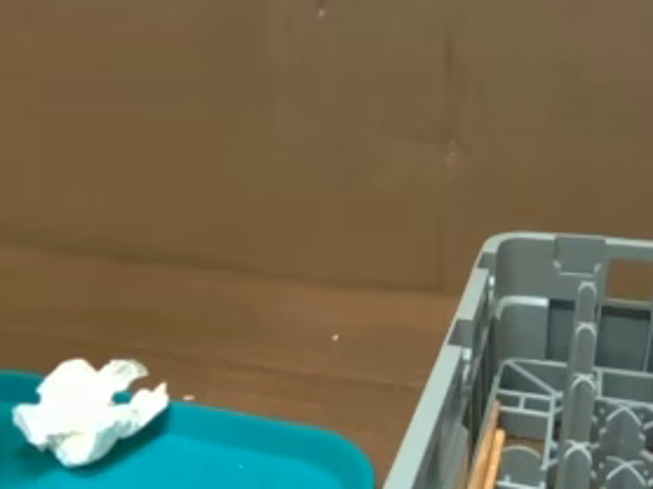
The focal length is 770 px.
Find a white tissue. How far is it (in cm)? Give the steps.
Pixel: (73, 424)
Edges: (50, 448), (137, 362)
Size in pixels = sqrt((137 - 50)^2 + (448 - 362)^2) = 122 px
True size ≈ 6.6 cm
Depth = focal length * true size / size in pixels = 770 * 6.6 / 122 = 41.7 cm
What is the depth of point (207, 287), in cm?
66.6
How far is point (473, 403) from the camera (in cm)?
40.0
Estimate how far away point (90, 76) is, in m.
0.674
